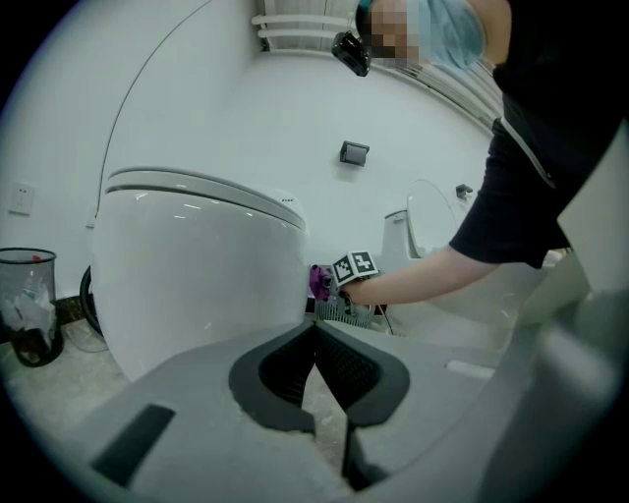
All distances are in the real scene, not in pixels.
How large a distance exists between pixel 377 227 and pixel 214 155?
4.165ft

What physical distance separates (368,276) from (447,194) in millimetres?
1344

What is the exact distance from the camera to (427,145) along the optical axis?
968 millimetres

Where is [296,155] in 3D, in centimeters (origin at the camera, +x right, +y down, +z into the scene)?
(-12.3, -62.8, 89.8)

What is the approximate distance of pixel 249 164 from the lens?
878 millimetres

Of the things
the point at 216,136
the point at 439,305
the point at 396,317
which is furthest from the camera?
the point at 216,136

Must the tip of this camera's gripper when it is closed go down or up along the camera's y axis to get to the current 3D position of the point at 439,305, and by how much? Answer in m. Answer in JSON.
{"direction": "down", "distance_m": 0.153}

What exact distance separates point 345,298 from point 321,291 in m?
0.122

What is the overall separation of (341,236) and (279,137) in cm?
82.4

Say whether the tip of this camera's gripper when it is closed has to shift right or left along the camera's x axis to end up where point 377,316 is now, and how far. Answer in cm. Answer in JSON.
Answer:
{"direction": "right", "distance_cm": 34.9}

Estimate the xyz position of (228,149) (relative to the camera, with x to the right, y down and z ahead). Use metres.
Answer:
(-0.620, -0.714, 0.862)

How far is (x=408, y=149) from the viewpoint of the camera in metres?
0.951

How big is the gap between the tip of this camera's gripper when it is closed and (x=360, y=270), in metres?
0.231

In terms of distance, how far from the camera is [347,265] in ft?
1.107

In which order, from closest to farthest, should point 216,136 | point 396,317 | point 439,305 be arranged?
point 439,305 < point 396,317 < point 216,136

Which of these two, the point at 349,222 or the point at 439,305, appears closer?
the point at 439,305

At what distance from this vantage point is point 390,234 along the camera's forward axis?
68.0 cm

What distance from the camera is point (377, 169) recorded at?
936mm

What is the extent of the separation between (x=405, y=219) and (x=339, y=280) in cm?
46.8

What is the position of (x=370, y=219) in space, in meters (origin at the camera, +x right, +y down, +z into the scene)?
(0.365, -0.194, 0.935)

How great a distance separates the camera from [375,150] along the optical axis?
93.2 centimetres

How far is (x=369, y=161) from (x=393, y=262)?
0.745 meters

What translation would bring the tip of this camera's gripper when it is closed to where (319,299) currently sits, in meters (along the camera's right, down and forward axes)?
(0.010, 0.117, 0.376)

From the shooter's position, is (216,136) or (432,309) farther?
(216,136)

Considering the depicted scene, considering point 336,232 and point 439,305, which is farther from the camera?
point 336,232

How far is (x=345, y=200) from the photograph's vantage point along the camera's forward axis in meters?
0.925

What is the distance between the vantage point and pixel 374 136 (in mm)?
929
